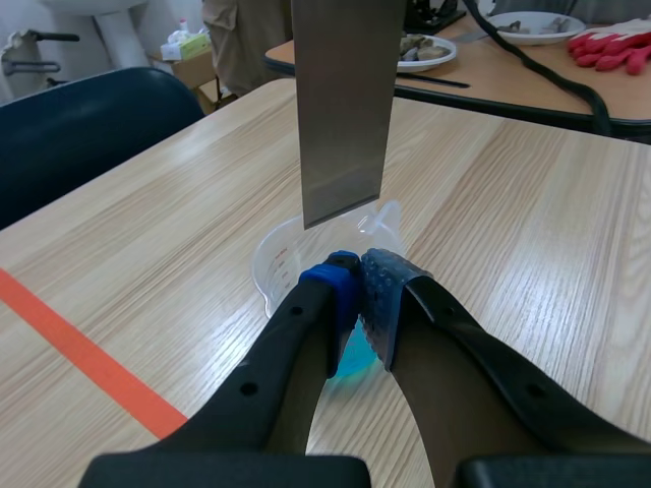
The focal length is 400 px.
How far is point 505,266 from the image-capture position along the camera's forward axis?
34.7cm

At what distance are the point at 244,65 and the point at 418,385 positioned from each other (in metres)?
1.266

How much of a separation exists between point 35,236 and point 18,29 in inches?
78.33

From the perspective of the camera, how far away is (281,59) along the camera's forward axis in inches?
30.22

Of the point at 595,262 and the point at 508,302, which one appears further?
the point at 595,262

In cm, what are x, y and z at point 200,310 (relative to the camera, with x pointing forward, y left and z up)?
(33.8, 10.8, -4.9)

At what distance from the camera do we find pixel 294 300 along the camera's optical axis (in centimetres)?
9.7

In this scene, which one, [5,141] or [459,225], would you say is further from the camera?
[5,141]

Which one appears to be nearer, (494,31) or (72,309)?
(72,309)

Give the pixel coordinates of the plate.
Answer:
[345, 102]

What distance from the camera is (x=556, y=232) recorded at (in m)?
0.374

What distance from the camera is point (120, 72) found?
22.69 inches

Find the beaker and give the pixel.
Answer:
(277, 266)

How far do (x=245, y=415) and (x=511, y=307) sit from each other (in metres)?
0.298

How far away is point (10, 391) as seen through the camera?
0.295m

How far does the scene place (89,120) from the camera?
1.785 feet

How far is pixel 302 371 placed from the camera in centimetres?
8.3

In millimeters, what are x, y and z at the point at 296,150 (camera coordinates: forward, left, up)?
(522, 42, 132)

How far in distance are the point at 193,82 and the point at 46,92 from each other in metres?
1.649
